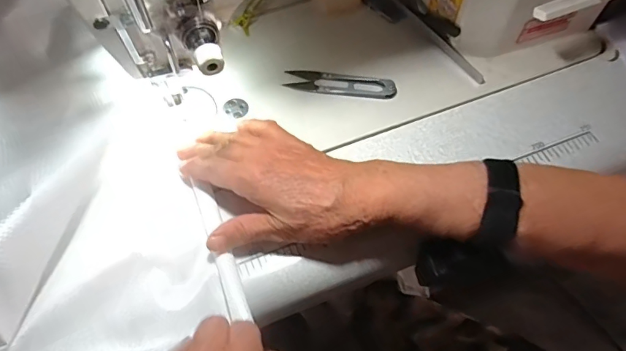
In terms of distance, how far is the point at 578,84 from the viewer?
0.420m

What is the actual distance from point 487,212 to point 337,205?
9.8 centimetres

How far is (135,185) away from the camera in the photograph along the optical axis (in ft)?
1.179

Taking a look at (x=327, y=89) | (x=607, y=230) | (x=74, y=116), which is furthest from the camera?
(x=327, y=89)

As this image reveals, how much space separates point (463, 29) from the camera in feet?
1.346

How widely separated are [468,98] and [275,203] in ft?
0.692

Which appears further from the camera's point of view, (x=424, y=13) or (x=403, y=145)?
(x=424, y=13)

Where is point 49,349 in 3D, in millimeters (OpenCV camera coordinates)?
(-164, 108, 285)

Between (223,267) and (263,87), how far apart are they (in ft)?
0.570

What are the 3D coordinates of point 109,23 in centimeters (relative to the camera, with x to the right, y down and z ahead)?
(-11.9, -8.9, 26.9)

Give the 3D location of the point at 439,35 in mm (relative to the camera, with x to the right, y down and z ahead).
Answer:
(119, -132, 436)

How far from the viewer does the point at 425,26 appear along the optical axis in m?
0.446

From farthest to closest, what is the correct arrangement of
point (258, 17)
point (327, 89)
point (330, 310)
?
point (330, 310)
point (258, 17)
point (327, 89)

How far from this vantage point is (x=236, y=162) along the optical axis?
0.337 m

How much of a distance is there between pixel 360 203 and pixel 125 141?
199 mm

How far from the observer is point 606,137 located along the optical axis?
0.407 metres

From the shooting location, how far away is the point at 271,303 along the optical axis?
0.334 m

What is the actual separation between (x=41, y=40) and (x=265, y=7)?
8.21 inches

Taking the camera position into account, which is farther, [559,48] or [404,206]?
[559,48]

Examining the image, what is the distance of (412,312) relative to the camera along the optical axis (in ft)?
1.857

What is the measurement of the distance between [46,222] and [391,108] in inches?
11.23

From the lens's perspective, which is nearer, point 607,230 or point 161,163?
point 607,230

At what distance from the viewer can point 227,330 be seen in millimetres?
267
